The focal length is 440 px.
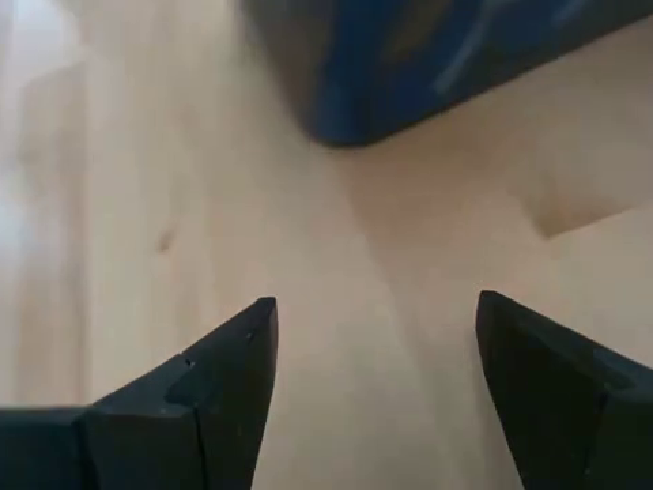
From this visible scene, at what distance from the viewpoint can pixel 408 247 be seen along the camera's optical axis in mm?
132

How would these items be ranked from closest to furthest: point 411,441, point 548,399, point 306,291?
point 548,399 → point 411,441 → point 306,291

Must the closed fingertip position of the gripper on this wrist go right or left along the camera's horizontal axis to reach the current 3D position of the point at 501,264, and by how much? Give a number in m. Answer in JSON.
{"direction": "right", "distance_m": 0.038}

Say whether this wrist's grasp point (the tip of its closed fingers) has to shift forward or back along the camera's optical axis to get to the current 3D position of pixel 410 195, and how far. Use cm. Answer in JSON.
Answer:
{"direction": "forward", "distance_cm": 3.2}

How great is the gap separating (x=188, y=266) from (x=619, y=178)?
13.6 cm

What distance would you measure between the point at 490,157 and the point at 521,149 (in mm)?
10

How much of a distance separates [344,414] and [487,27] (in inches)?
4.63

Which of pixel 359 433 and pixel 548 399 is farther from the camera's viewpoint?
pixel 359 433

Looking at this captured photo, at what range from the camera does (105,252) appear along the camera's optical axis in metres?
0.155

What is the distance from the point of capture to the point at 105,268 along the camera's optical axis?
0.498ft

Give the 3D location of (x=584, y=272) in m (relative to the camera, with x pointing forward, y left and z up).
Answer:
(0.118, -0.070, -0.008)

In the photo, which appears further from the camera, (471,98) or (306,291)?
(471,98)

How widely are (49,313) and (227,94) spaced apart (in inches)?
4.18

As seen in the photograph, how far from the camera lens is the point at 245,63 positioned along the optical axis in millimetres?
191

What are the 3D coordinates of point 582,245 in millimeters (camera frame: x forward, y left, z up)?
(122, -71, 0)

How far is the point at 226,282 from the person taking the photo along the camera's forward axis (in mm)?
139

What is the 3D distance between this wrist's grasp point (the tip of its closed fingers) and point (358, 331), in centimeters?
1.5

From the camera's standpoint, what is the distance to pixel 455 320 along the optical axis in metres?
0.118

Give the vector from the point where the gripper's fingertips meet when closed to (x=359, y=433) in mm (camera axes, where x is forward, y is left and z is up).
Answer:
(0, 3, -28)

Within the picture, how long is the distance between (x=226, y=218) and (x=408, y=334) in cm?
7.3

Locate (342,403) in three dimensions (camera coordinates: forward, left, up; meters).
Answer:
(0.114, -0.004, -0.041)

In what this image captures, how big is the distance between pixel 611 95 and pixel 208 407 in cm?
15.6

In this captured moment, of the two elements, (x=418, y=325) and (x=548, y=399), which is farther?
(x=418, y=325)

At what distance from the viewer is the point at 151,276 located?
146 mm

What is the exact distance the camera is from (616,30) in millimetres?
158

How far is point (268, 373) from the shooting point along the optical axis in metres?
0.092

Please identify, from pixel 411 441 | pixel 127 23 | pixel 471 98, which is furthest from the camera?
pixel 127 23
